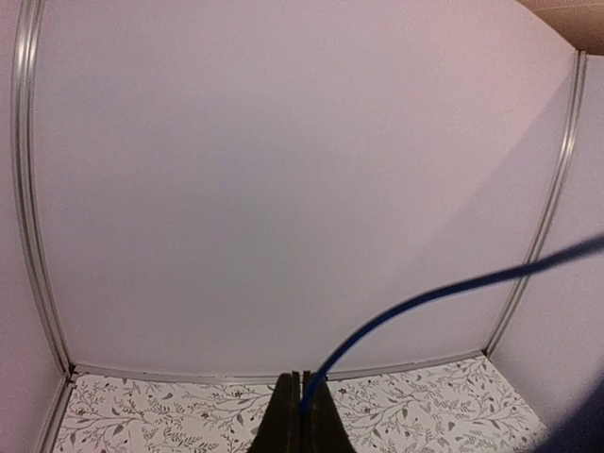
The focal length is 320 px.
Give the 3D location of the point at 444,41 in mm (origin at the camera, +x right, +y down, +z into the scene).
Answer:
(271, -337, 494)

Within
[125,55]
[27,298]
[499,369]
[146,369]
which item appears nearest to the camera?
[125,55]

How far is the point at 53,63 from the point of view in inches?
14.66

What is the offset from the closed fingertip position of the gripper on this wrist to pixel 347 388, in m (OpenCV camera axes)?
(0.112, 0.336, 0.586)

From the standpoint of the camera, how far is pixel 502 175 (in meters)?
0.633

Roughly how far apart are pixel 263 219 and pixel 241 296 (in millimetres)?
164

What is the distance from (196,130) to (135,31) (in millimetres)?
194

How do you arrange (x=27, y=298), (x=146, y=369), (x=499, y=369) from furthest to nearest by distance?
(x=499, y=369), (x=146, y=369), (x=27, y=298)

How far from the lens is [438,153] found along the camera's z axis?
0.578 metres

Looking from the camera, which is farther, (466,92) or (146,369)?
(146,369)

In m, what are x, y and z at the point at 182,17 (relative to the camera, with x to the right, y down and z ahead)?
(-0.178, -0.313, 0.401)

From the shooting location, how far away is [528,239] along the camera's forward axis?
28.92 inches

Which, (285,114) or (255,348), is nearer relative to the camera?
(285,114)

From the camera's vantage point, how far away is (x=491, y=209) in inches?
26.06

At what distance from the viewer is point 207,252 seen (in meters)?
0.554

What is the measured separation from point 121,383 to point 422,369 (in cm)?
74.4

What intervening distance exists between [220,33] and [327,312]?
0.565m

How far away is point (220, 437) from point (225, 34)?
2.305ft

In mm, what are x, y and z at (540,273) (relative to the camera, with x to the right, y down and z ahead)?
(681, 144, 729)

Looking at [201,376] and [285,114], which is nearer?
[285,114]

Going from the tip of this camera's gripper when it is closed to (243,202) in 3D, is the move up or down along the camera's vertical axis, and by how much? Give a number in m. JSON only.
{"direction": "up", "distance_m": 0.085}

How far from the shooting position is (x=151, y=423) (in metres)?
0.497

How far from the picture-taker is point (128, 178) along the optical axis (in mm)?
476

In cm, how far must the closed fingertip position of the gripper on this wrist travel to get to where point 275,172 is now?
45.7

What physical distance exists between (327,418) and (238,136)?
1.559 feet

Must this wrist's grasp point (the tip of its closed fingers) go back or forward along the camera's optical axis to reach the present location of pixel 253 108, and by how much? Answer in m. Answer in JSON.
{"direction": "forward", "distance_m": 0.388}

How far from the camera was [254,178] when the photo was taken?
1.720 feet
